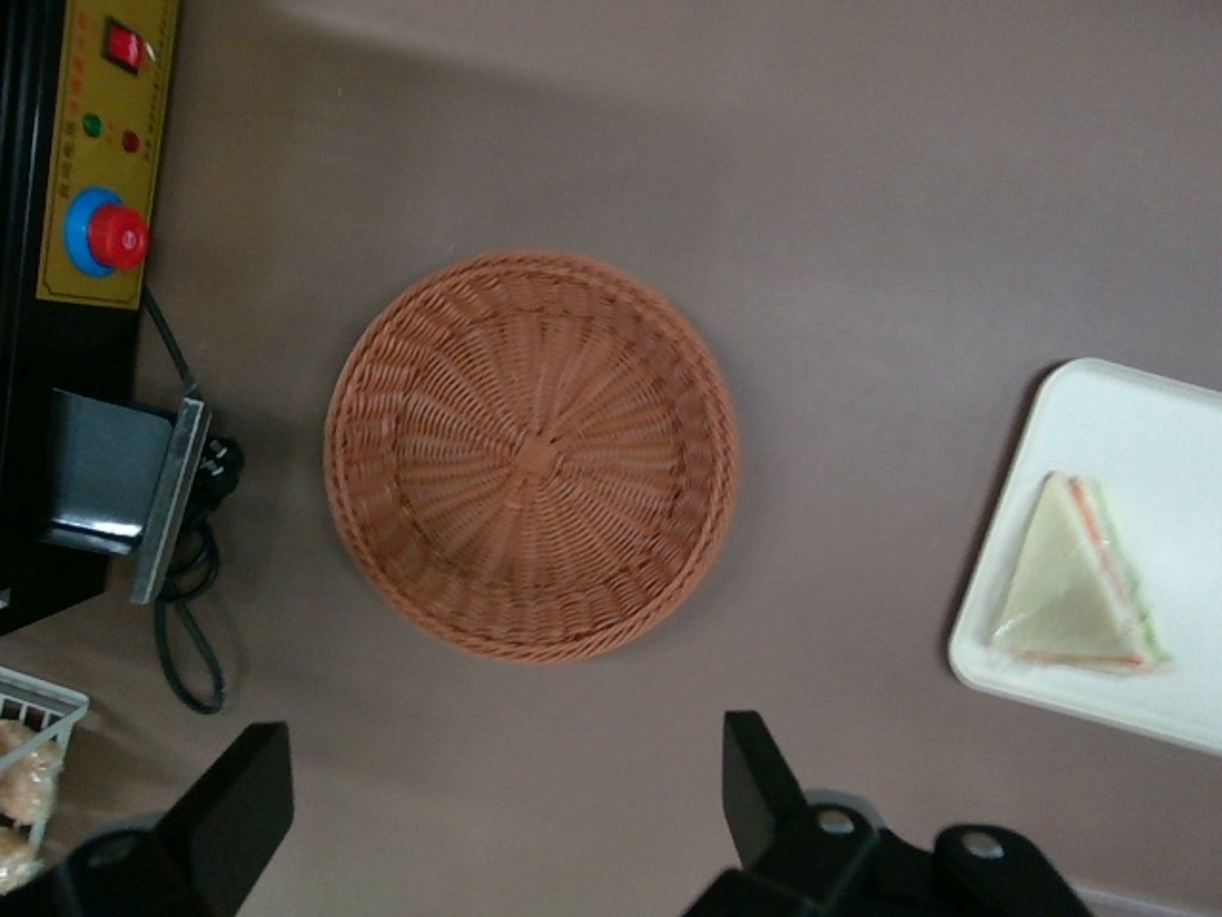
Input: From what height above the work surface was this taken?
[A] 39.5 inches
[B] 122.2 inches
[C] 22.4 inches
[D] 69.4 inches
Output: C
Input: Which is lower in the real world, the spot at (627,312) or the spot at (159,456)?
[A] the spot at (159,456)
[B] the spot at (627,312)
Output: B
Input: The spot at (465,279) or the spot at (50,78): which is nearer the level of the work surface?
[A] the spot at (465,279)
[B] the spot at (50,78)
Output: A
